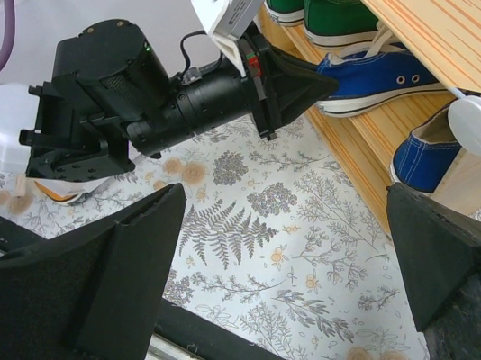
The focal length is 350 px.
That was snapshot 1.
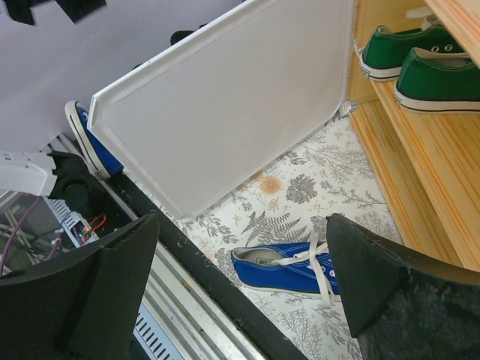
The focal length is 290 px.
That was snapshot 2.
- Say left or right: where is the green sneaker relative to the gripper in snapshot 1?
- Right
